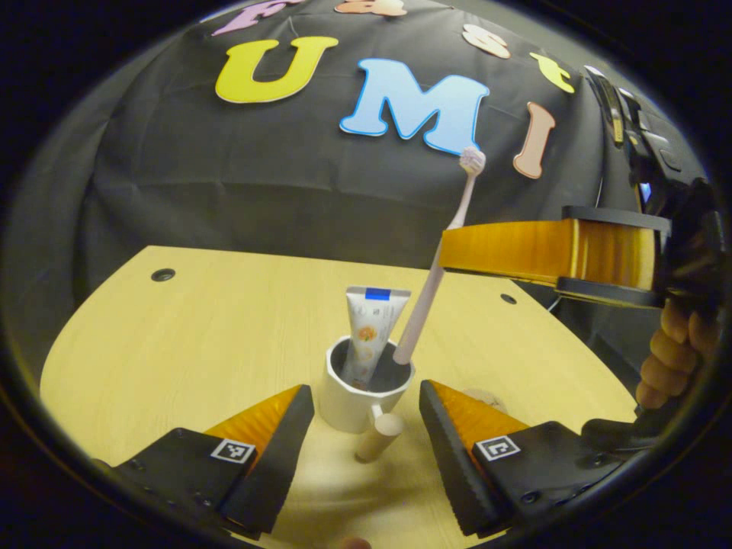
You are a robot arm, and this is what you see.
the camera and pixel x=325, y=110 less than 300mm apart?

No

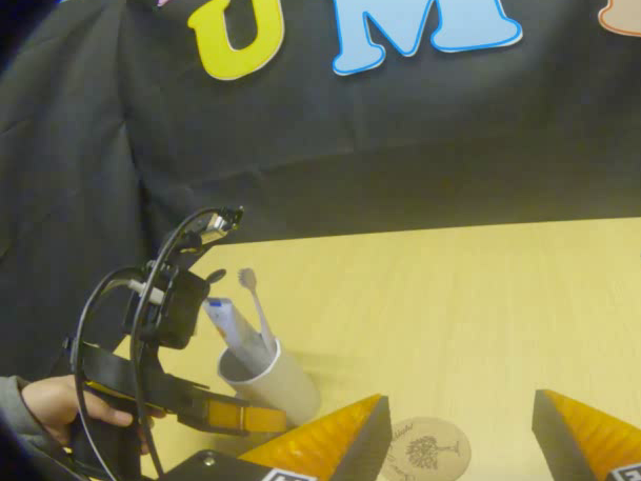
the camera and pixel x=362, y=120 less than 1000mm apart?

Yes

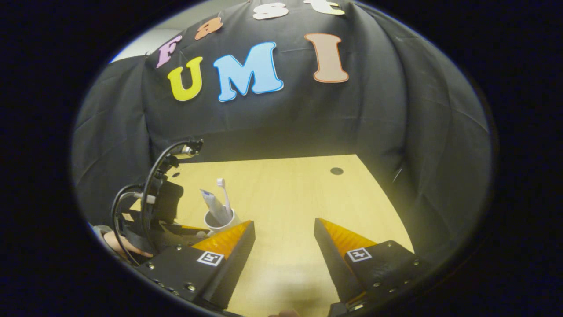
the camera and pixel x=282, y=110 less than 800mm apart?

Yes

